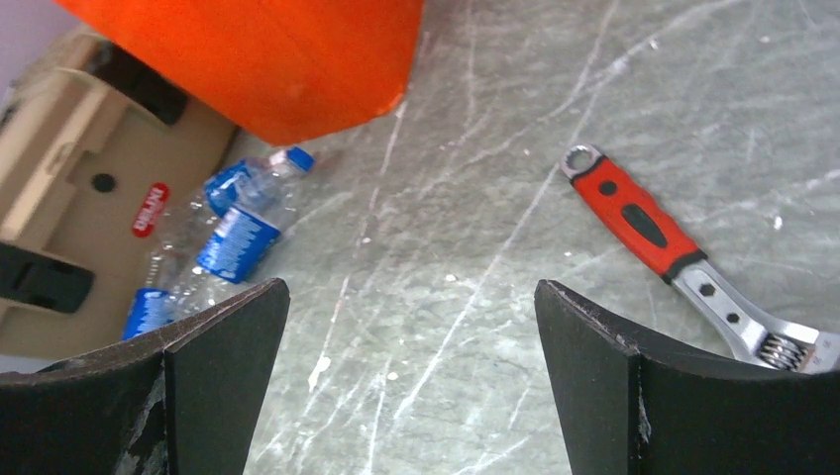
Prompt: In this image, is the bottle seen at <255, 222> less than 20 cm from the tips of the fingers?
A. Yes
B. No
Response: B.

